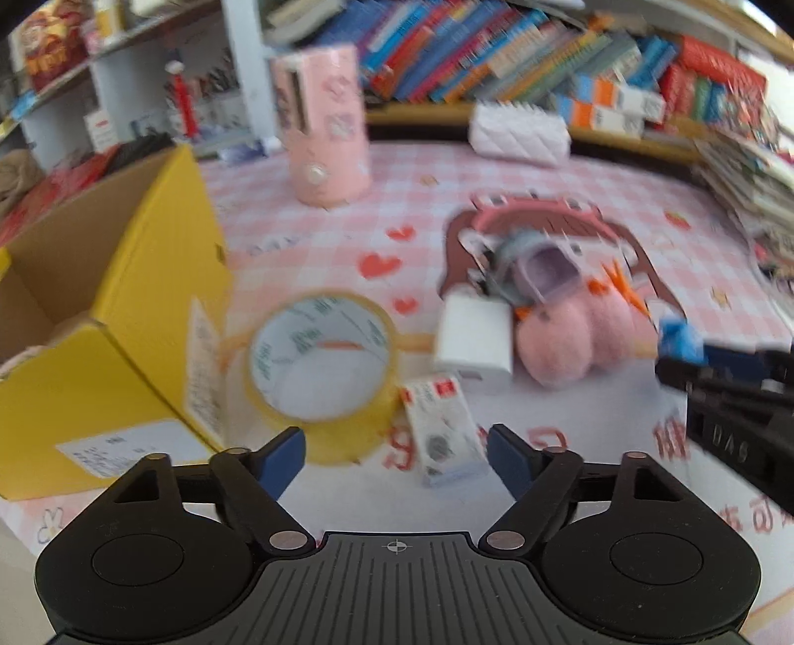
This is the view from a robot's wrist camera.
**Which way does the yellow box seen at x=114, y=292 need to move relative to the camera to reach the tape roll seen at x=343, y=323, farther or closer?**
farther

**Reply with right or left: which side of the yellow box seen at x=114, y=292 is the tape roll seen at x=343, y=323 on in the image?**
right

**is a 0.1 metres opening between the fingers too small for the tape roll seen at x=343, y=323? (yes/no)**
No

